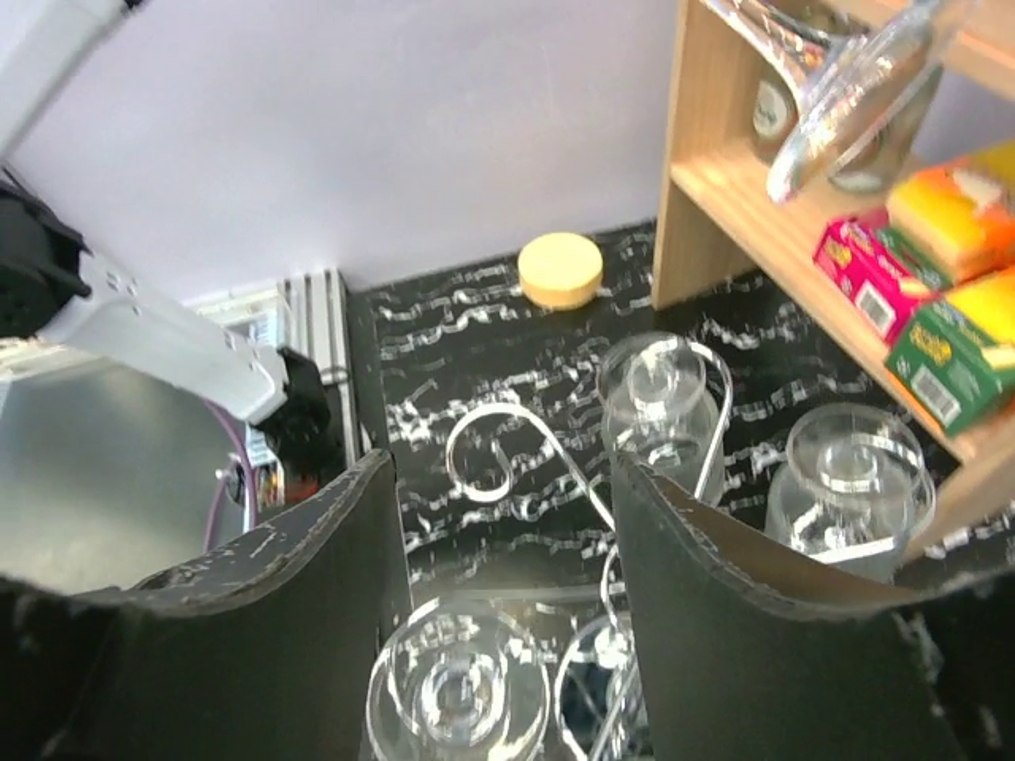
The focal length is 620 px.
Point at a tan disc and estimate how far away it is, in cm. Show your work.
Location: (562, 262)
Endpoints: (519, 271), (601, 271)
Apparent size = 601 - 519 = 82 px
Real size ≈ 10.6 cm
Distance from the camera = focal length × real size / apparent size = 620 × 10.6 / 82 = 80.1 cm
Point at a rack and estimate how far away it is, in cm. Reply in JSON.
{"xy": [714, 244], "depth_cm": 74.4}
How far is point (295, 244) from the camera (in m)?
0.847
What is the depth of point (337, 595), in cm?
9.5
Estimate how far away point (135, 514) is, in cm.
70.0
